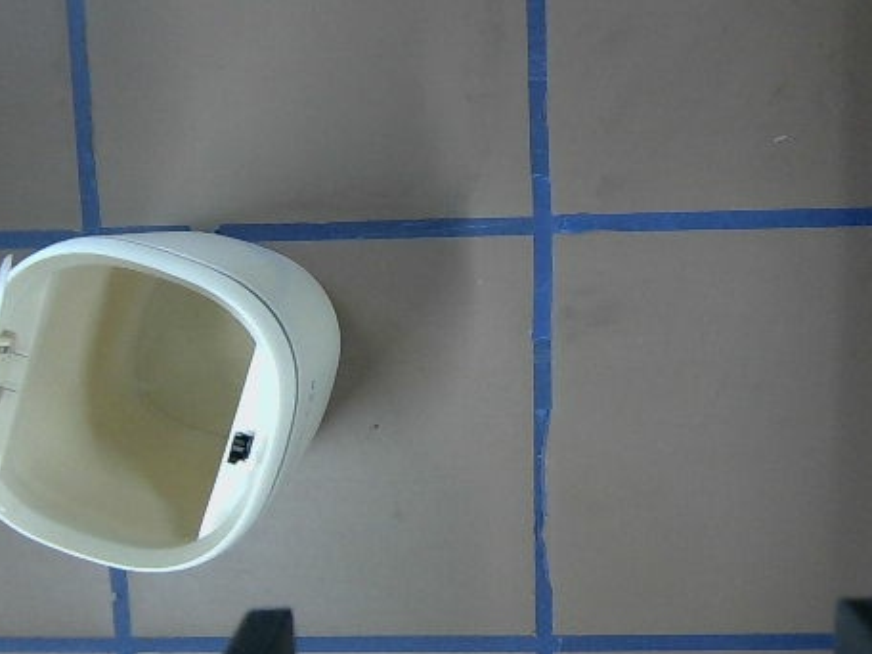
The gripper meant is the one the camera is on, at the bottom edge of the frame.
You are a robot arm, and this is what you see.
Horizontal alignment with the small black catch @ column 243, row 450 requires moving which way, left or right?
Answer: left
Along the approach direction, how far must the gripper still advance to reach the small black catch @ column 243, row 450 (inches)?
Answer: 8
